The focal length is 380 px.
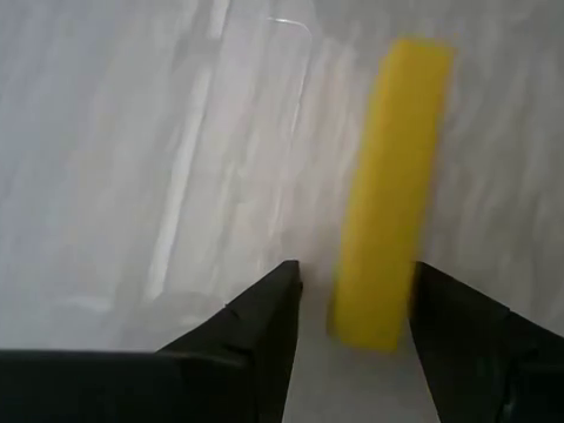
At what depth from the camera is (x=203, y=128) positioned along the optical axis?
120 mm

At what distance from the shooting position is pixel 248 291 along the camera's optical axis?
0.085 m

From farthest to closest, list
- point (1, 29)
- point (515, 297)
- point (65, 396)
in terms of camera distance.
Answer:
point (1, 29) → point (515, 297) → point (65, 396)

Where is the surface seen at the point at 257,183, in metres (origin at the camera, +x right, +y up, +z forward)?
(-0.007, 0.008, 0.116)

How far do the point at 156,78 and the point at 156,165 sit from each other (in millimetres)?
28

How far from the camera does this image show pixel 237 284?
11.2 centimetres

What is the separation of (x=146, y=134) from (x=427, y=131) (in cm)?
8.3

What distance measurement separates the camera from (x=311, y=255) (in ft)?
0.366

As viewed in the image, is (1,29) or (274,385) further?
(1,29)

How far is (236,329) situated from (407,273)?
0.046m

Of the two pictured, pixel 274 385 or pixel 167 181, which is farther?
pixel 167 181

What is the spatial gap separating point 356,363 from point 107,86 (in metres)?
0.114

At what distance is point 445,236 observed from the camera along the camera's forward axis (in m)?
0.109

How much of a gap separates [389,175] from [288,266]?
1.39 inches

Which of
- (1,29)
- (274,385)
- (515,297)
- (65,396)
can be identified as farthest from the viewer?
(1,29)

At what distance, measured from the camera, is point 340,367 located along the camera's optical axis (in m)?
0.106

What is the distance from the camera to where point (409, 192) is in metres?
0.094

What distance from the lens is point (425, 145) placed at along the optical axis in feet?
0.311

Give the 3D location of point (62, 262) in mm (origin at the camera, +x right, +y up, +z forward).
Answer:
(-65, -15, 117)

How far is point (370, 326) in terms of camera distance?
0.299 ft

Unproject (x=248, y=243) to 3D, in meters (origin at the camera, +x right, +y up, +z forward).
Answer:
(-0.010, -0.010, 0.114)

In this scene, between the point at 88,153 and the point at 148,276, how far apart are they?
0.141 ft
